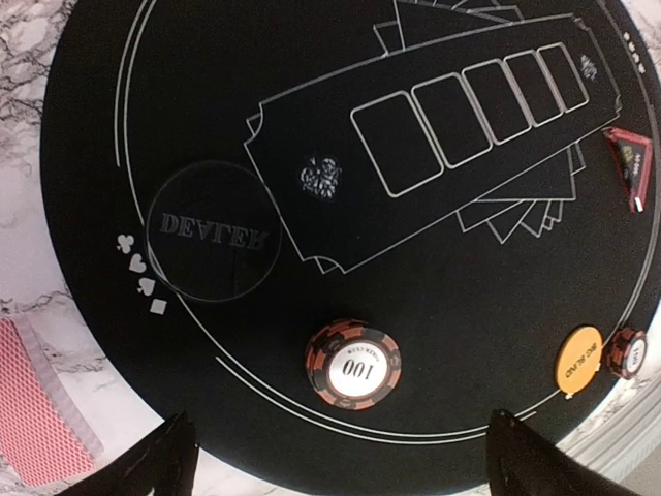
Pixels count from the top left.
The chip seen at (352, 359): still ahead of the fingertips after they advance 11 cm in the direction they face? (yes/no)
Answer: no
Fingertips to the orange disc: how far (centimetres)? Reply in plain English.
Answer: Roughly 19.5 cm.
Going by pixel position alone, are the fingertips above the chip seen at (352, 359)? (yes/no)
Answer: No.
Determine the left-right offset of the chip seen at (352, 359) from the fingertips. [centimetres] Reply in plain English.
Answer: 0.6 cm to the right, roughly.
